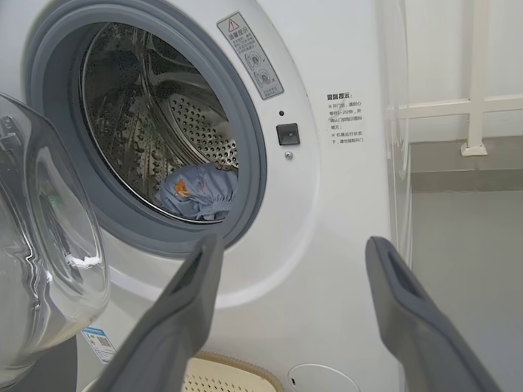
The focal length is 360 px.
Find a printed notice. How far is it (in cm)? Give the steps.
Position in the image: (344, 107)
Opposite edges: (344, 92), (346, 143)
Span in the image = √((346 − 344)² + (143 − 92)²) = 51 px
True span ≈ 4.5 cm
Distance from the camera = focal length × true span ÷ span in the image = 360 × 4.5 ÷ 51 = 31.8 cm
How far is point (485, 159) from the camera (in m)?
1.031
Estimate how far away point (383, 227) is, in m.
0.349
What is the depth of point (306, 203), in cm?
38.2
